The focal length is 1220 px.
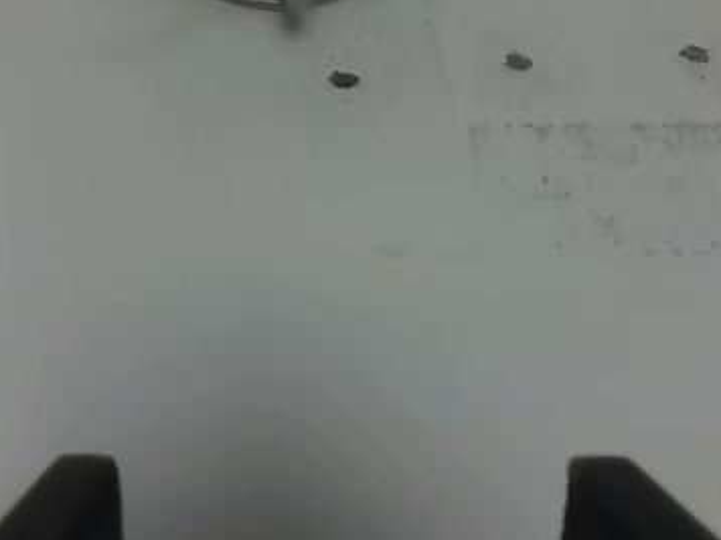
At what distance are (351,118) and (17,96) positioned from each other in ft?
0.358

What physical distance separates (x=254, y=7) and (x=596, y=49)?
0.123m

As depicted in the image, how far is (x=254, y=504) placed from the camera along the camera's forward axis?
1.059ft

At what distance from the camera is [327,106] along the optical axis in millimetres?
407

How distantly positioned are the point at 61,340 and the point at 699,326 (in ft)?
0.614

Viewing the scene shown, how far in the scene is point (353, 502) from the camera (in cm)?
32.7

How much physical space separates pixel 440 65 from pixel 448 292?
3.78 inches

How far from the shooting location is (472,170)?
39.8cm

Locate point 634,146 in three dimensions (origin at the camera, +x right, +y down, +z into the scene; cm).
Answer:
(9.2, -4.1, 41.4)

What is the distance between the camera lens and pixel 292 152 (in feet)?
1.290

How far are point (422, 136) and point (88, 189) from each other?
11.0 cm

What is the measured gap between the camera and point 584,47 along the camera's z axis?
43.9 centimetres

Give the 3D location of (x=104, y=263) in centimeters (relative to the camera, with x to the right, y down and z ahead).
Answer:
(-7.5, -0.2, 35.9)

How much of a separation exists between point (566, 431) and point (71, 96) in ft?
0.617

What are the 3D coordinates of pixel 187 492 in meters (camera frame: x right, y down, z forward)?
(-0.045, 0.058, 0.322)

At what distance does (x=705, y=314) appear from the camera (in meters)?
0.376

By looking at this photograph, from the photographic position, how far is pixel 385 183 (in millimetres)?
391

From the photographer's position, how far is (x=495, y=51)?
43.3 centimetres
